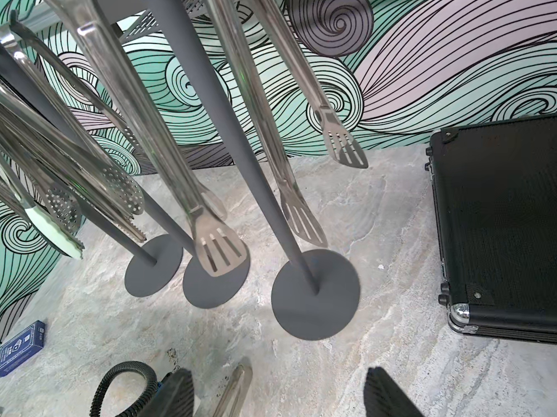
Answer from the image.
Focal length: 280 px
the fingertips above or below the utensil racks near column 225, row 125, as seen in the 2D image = below
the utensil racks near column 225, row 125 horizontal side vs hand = left
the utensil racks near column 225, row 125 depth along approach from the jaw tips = 0.165m
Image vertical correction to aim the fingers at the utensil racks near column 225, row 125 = up
